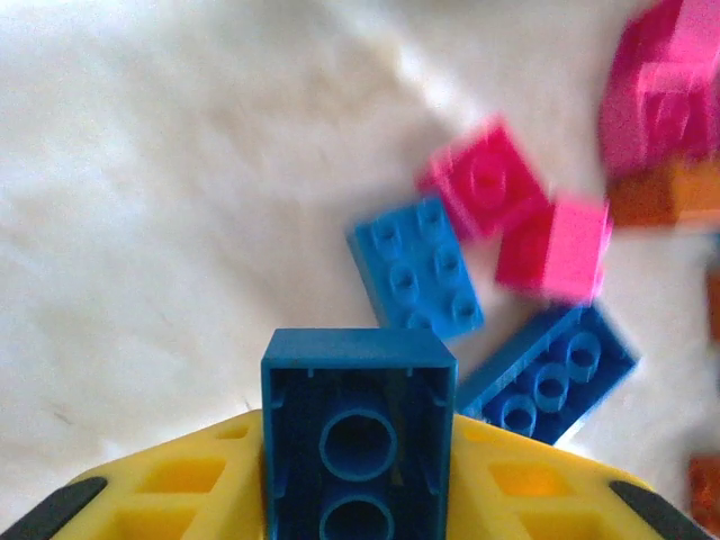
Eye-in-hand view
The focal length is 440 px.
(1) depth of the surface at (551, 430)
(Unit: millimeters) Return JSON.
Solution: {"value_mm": 151}
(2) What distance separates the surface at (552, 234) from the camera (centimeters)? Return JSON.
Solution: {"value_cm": 14.3}
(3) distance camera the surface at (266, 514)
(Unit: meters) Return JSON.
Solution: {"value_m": 0.079}
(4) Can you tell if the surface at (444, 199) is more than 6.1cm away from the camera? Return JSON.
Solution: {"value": true}
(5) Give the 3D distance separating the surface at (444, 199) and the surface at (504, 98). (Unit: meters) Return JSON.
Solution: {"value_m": 0.062}
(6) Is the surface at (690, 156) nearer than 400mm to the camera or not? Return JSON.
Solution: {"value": true}
